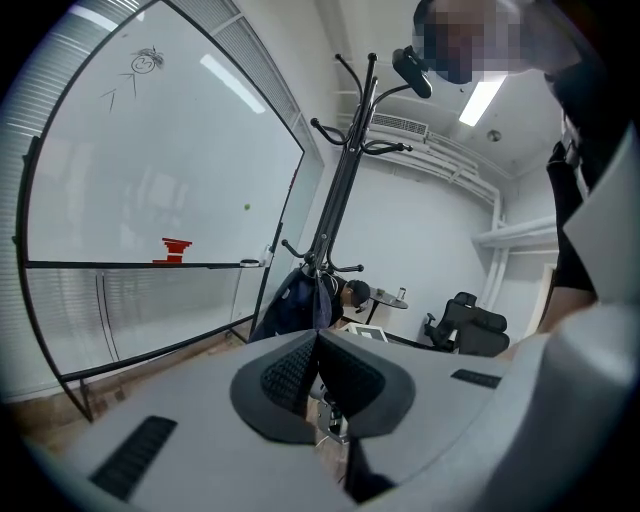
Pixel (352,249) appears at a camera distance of 83 in.
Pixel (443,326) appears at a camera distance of 56 in.
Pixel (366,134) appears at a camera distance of 13 in.
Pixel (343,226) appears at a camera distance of 84 in.
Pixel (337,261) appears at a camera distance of 85 in.
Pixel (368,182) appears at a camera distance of 81 in.
